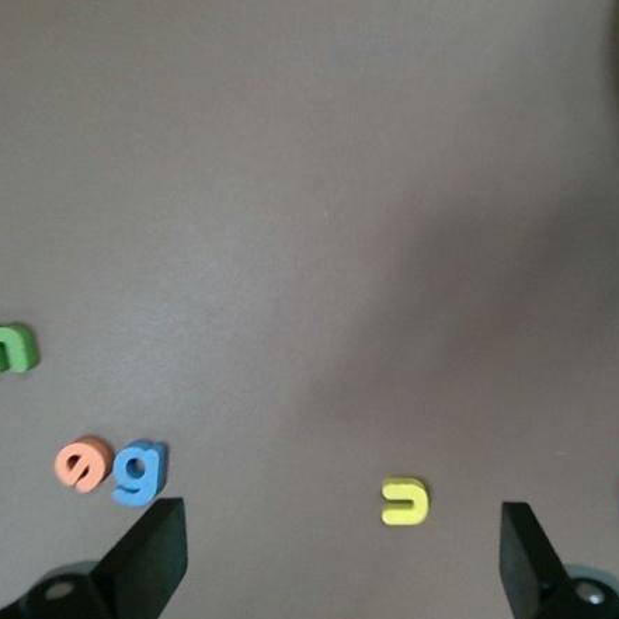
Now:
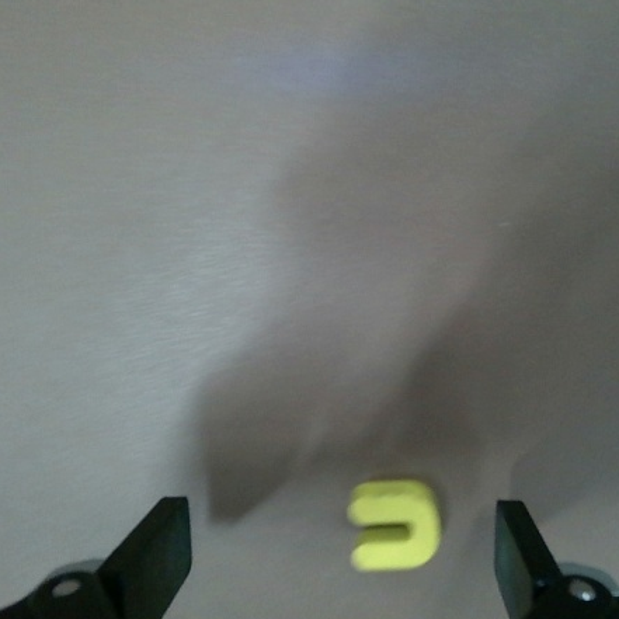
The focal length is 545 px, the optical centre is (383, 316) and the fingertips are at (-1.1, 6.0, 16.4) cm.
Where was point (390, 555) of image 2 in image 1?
[403, 516]
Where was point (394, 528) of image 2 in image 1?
[406, 502]
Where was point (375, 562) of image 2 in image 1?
[394, 520]
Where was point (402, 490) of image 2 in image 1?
[410, 482]
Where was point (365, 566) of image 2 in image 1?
[389, 522]
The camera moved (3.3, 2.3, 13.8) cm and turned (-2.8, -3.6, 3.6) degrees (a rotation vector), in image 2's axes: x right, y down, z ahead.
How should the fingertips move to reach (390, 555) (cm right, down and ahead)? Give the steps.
In image 1: (403, 516)
Lens distortion: small
Corrected for the turn = (403, 516) rotated by (2.8, 3.6, -3.6) degrees = (448, 485)
Parallax in y = 485 - 555 = -70 px
Pixels from centre = 485 - 316 = 169 px
Depth = (focal length * move down - pixels from centre * move ahead) / parallax = (545 * 2.3 - 169 * 13.8) / (-70) = (1253.5 - 2332.2) / (-70) = -1078.7 / (-70) = 15.4 cm
Right of the camera = (x - centre x) * depth / focal length = (390 - 383) * 15.4 / 545 = 0.2 cm
Down from the camera = (y - centre y) * depth / focal length = (555 - 316) * 15.4 / 545 = 6.8 cm
Offset = (right, down, depth) - fingertips = (0.2, 6.8, 15.4) - (-1.1, 6.0, 16.4) = (1.3, 0.8, -1.0) cm
Between the fingers? yes
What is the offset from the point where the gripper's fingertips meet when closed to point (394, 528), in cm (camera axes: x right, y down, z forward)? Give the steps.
In image 1: (406, 502)
Lens distortion: small
Corrected for the turn = (406, 502) rotated by (2.8, 3.6, -3.6) degrees = (451, 471)
Parallax in x = 451 - 394 = 57 px
Pixels from centre = 451 - 383 = 68 px
Depth = (focal length * move right - pixels from centre * move ahead) / parallax = (545 * 3.3 - 68 * 13.8) / 57 = (1798.5 - 938.4) / 57 = 860.1 / 57 = 15.1 cm
Right of the camera = (x - centre x) * depth / focal length = (394 - 383) * 15.1 / 545 = 0.3 cm
Down from the camera = (y - centre y) * depth / focal length = (528 - 316) * 15.1 / 545 = 5.9 cm
Offset = (right, down, depth) - fingertips = (0.3, 5.9, 15.1) - (-1.1, 6.0, 16.4) = (1.4, -0.1, -1.3) cm
Between the fingers? yes
